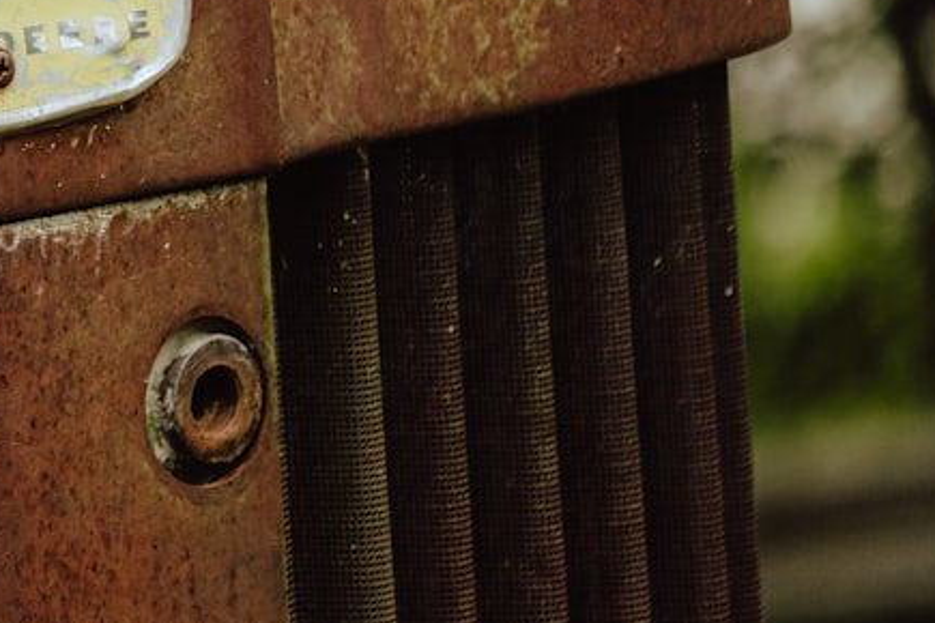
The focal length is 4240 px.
**What's the distance to the metal bolt hole rim at (205,400) from the camera position?
A) 1151 millimetres
B) 281 millimetres
C) 2328 millimetres
D) 569 millimetres**
A

**What's the physical length of the metal bolt hole rim at (205,400)?
A) 25 millimetres
B) 45 millimetres**
B

